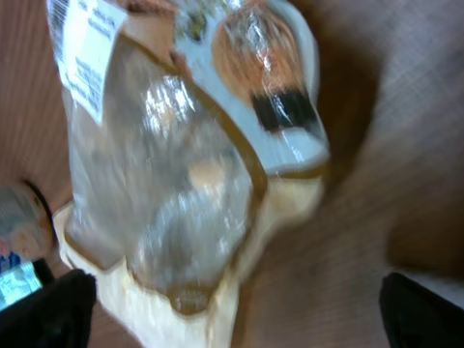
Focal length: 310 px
Question: How far ahead of the fingertips is the packet at (198, 143), measured along the gripper's pointing direction? Tell me briefly.
Answer: 2.0 cm in the pointing direction.

Question: How far ahead of the fingertips is the white label at (95, 18), measured along the gripper's pointing direction? Tell me briefly.
Answer: 3.7 cm in the pointing direction.

Question: In this picture, the packet at (198, 143) is left of the gripper or right? Answer in a sentence.
Answer: For the packet at (198, 143), it's left.

